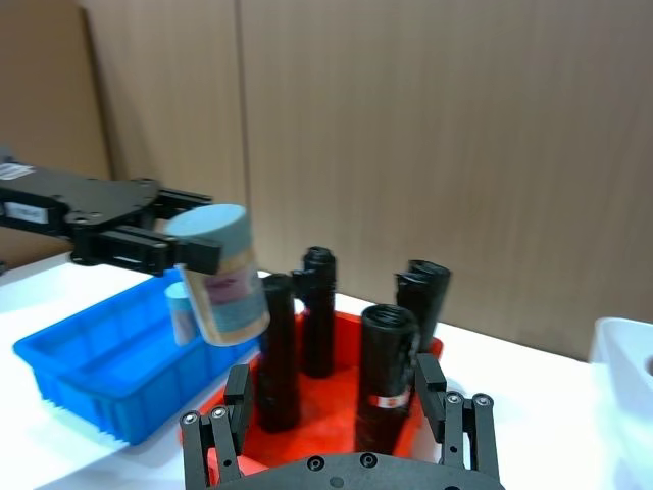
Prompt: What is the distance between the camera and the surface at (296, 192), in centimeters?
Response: 68.1

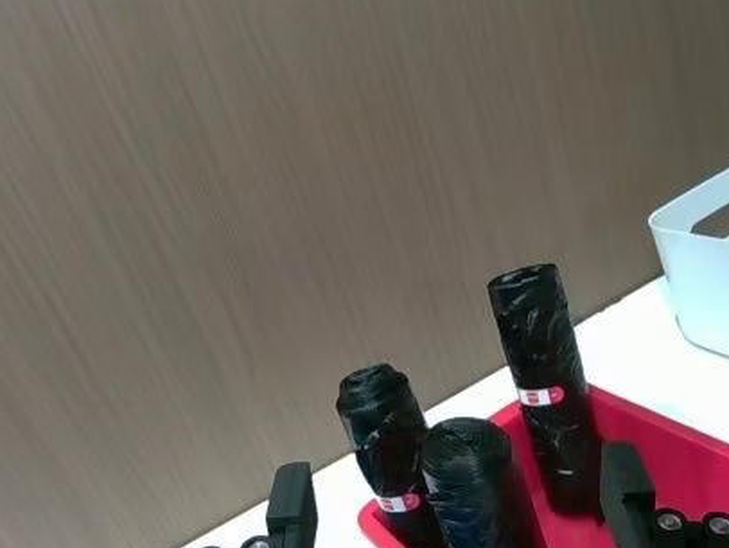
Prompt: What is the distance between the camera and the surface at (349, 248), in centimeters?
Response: 57.6

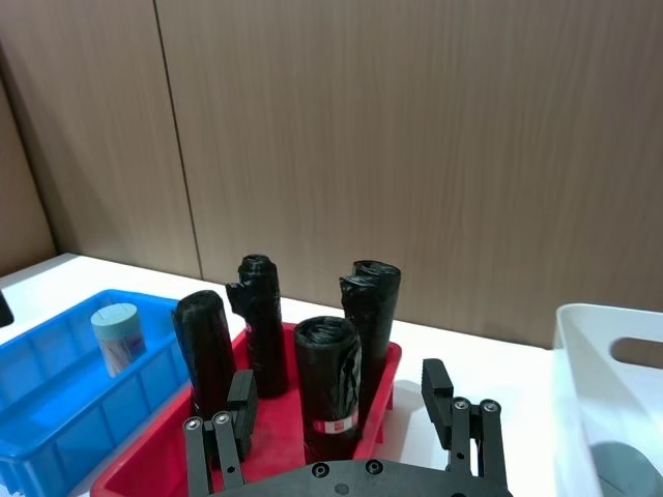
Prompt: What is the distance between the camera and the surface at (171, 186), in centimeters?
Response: 69.0

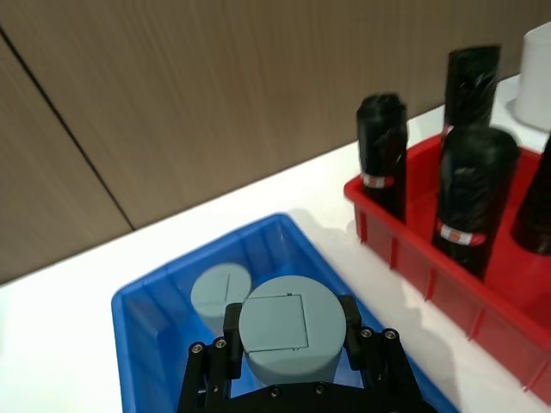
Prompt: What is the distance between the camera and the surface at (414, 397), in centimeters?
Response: 13.5

